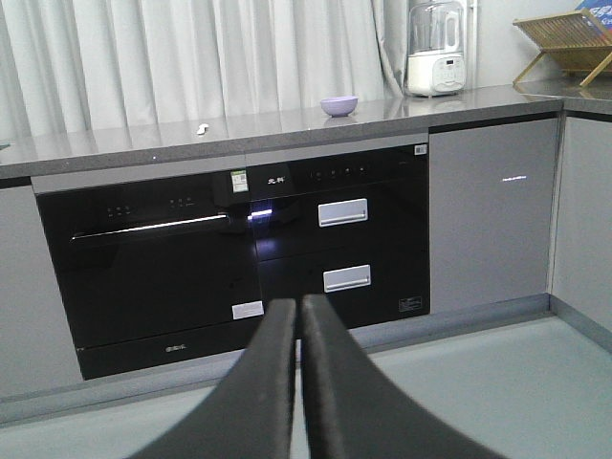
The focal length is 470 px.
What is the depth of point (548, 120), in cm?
155.7
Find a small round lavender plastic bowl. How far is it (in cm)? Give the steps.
Pixel: (335, 105)
Endpoints: (323, 108), (356, 104)
Size in the image = √((356 − 323)² + (108 − 104)²) = 33 px
Actual size ≈ 11.1 cm
Distance = focal length × actual size / size in the image = 470 × 11.1 / 33 = 158.1 cm
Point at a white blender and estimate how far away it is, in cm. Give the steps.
Pixel: (436, 62)
Endpoints: (409, 48), (462, 48)
Size in the image = 462 − 409 = 53 px
Actual size ≈ 22.7 cm
Distance = focal length × actual size / size in the image = 470 × 22.7 / 53 = 201.3 cm
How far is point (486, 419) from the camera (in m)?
1.349
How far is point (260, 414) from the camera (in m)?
0.069
